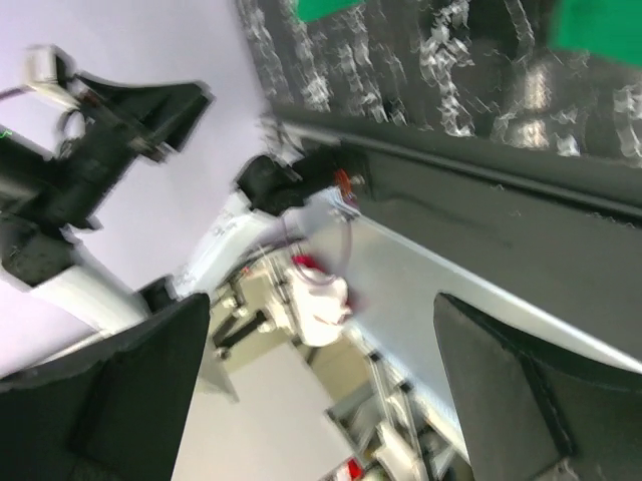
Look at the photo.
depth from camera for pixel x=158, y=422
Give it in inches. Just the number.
4.1
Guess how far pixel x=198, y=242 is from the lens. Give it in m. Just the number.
0.895
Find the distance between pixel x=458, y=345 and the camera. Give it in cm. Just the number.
12.4
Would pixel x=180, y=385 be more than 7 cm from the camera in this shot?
Yes
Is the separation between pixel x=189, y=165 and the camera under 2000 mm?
Yes
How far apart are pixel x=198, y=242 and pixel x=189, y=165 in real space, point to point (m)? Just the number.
0.174
